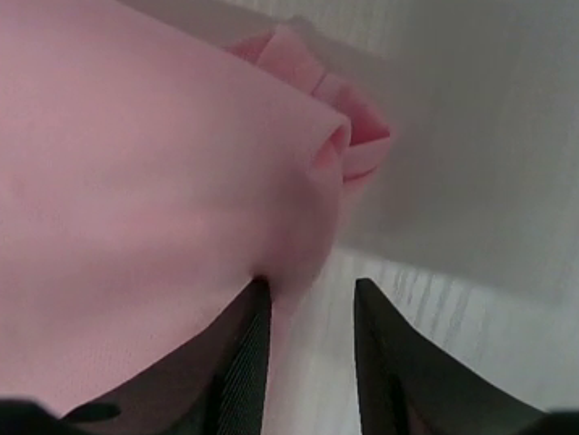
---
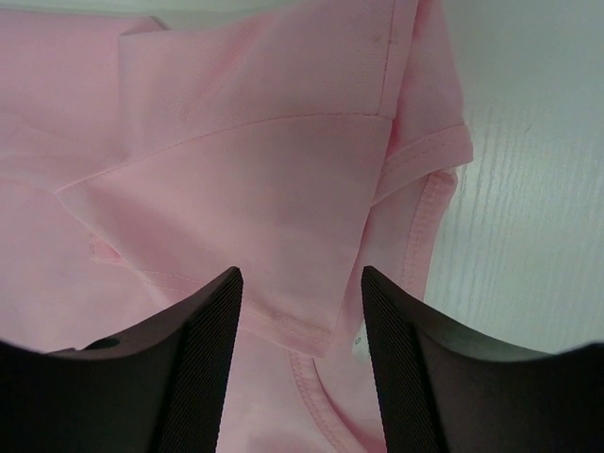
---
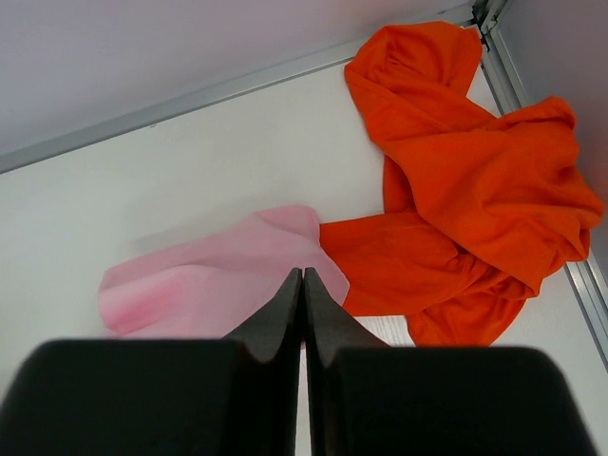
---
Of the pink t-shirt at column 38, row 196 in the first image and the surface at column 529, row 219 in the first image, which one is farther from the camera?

The pink t-shirt at column 38, row 196 in the first image

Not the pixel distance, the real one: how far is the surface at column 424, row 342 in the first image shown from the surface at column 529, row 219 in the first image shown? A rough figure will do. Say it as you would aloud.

Six centimetres

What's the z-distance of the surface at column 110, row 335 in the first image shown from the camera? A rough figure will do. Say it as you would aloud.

Nineteen centimetres

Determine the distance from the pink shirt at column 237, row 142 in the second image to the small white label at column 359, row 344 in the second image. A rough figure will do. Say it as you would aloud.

Twelve centimetres

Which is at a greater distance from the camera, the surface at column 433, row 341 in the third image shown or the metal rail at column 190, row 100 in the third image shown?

The metal rail at column 190, row 100 in the third image shown

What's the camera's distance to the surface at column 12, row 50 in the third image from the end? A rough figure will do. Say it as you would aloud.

Sixteen centimetres

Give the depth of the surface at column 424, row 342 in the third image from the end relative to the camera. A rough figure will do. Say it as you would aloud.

Ten centimetres

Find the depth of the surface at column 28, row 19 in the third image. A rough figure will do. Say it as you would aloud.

Thirty-three centimetres

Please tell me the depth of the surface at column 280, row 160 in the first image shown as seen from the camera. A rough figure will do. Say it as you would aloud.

Fifteen centimetres

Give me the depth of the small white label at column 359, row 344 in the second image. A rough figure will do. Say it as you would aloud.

Twenty centimetres

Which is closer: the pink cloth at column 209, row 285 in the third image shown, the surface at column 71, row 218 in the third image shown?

The pink cloth at column 209, row 285 in the third image shown

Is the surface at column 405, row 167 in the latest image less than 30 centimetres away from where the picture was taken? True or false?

False

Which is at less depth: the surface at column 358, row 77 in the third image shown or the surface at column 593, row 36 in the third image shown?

The surface at column 593, row 36 in the third image shown

